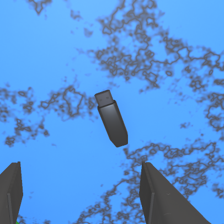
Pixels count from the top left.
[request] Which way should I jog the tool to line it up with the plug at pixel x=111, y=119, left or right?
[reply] right
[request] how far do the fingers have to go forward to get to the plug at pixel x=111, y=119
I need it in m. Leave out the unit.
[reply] 0.037
